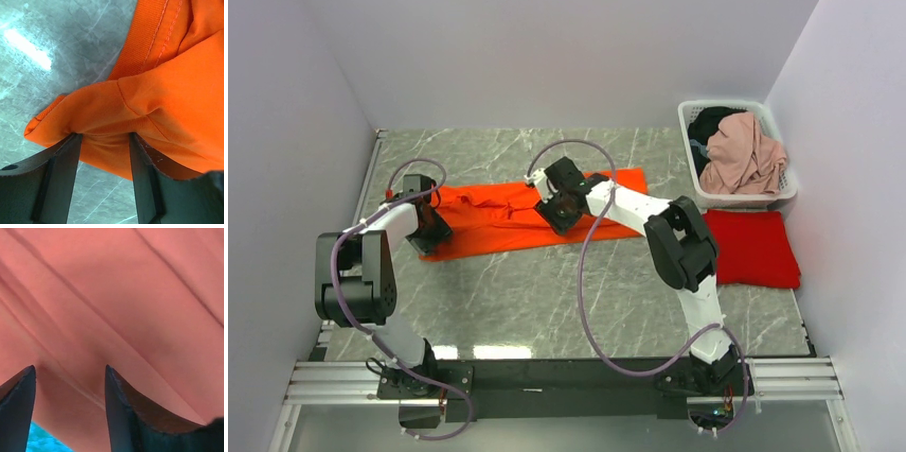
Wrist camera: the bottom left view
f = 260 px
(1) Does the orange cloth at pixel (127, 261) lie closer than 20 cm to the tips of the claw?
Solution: yes
